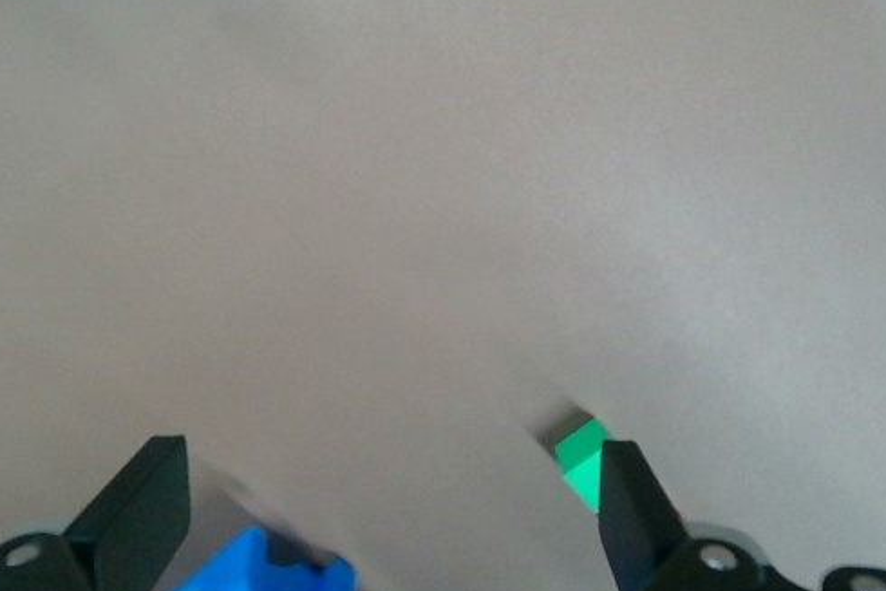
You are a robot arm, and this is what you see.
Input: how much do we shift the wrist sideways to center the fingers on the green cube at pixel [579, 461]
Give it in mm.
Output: Best guess: 91 mm right.
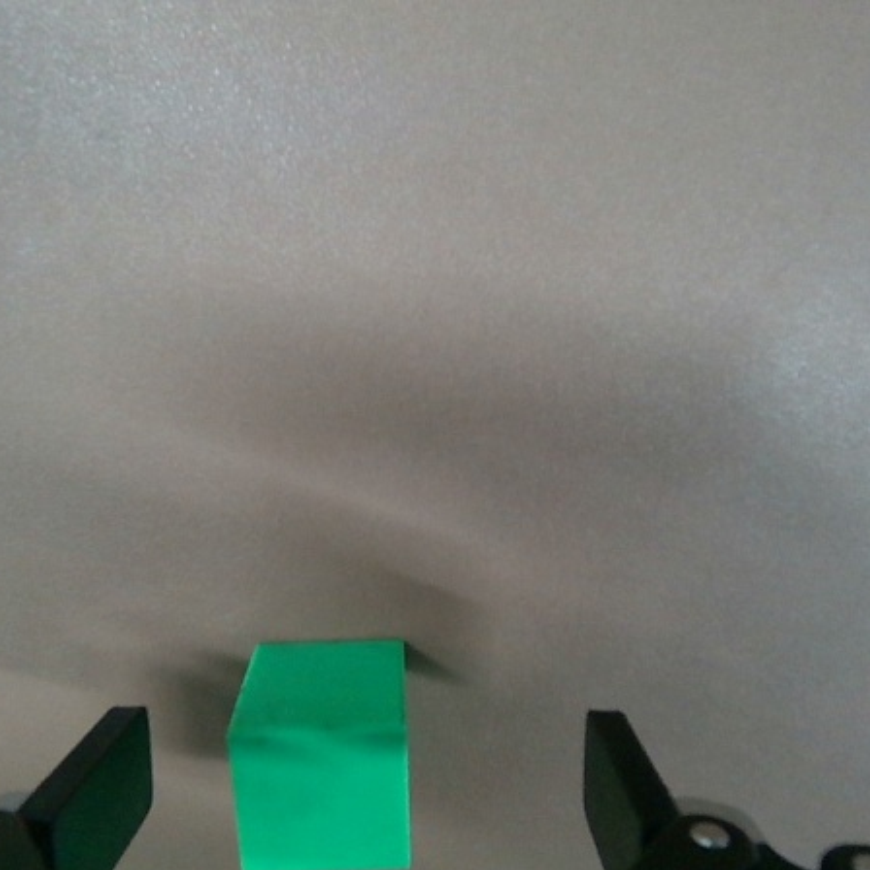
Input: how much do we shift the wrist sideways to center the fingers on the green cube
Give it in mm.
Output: Best guess: 6 mm left.
